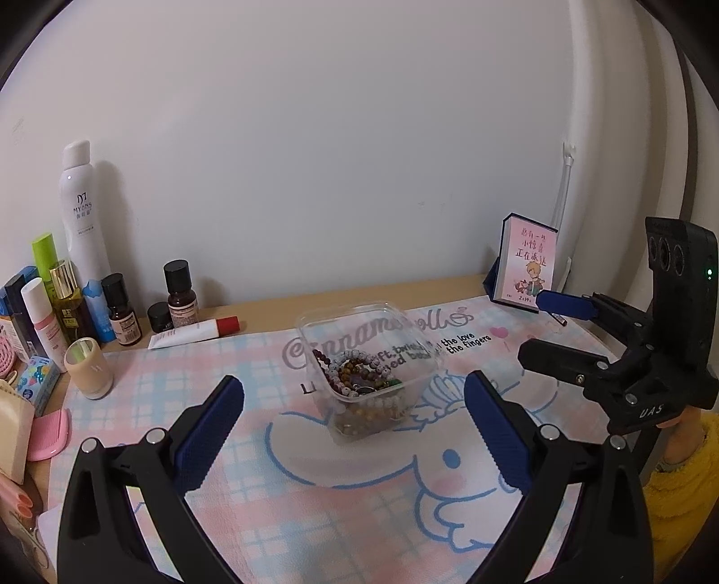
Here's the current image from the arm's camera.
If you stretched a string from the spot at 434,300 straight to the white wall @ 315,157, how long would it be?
Approximately 27.7 centimetres.

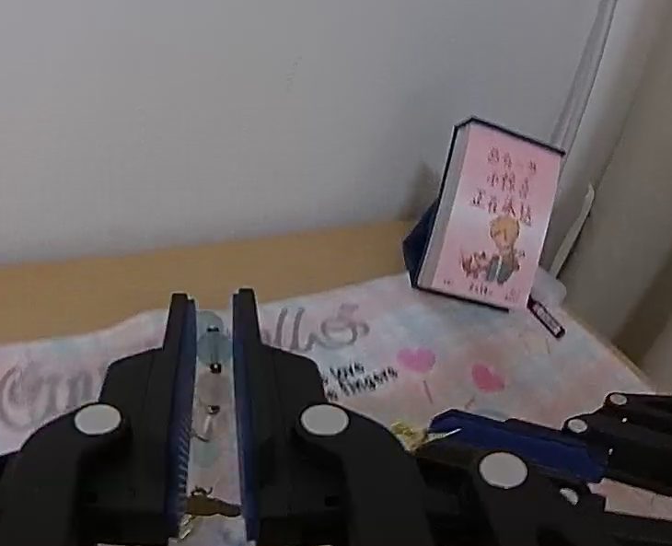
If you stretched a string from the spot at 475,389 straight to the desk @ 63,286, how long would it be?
Approximately 31.5 centimetres.

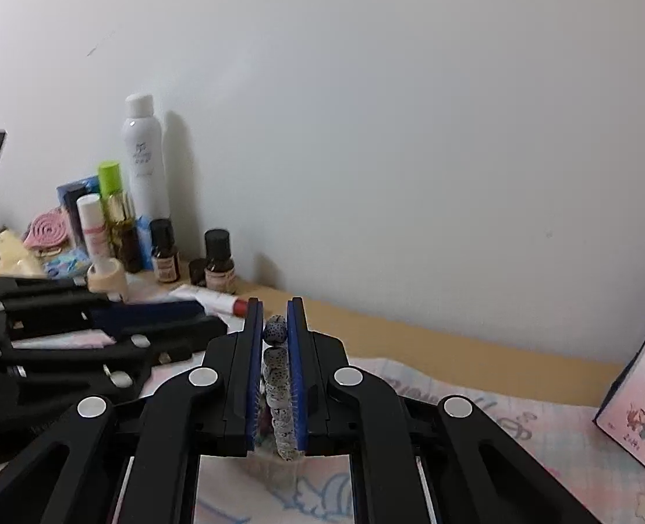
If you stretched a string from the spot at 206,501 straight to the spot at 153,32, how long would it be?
Approximately 51.2 centimetres.

